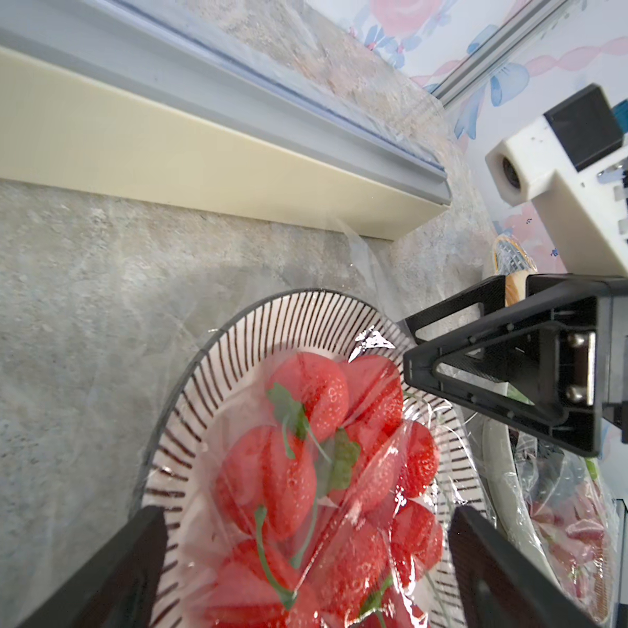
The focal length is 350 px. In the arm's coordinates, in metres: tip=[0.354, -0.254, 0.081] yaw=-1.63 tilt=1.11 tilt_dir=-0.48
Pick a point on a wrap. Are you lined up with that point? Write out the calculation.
Wrap: pixel (358, 478)
Going straight down, the gripper lands at: (238, 519)
Offset right in the image ≈ 0.049 m
Offset up in the image ≈ 0.013 m
Image right, in the arm's axes = (cos(yaw), sin(yaw)) = (cos(-1.63), sin(-1.63)) = (-0.059, -0.998)
Image up, in the arm's axes = (-sin(yaw), cos(yaw)) = (0.998, -0.059)
Move = offset right × image right + offset up × image up = 0.049 × (-0.059, -0.998) + 0.013 × (0.998, -0.059) = (0.010, -0.050) m
Target = tip + move = (0.354, -0.254) + (0.010, -0.050) = (0.364, -0.304) m
Length of the move = √(0.010² + (-0.050)²) = 0.051 m
Lined up (within 0.02 m)? 0.051 ≥ 0.02, so no
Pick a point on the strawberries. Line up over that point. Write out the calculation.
Strawberries: pixel (293, 462)
Going straight down, the gripper lands at: (238, 519)
Offset right in the image ≈ 0.017 m
Offset up in the image ≈ 0.017 m
Image right, in the arm's axes = (cos(yaw), sin(yaw)) = (cos(-1.63), sin(-1.63)) = (-0.059, -0.998)
Image up, in the arm's axes = (-sin(yaw), cos(yaw)) = (0.998, -0.059)
Move = offset right × image right + offset up × image up = 0.017 × (-0.059, -0.998) + 0.017 × (0.998, -0.059) = (0.016, -0.018) m
Target = tip + move = (0.354, -0.254) + (0.016, -0.018) = (0.370, -0.272) m
Length of the move = √(0.016² + (-0.018)²) = 0.024 m
Already lined up (within 0.02 m)? 0.024 ≥ 0.02, so no
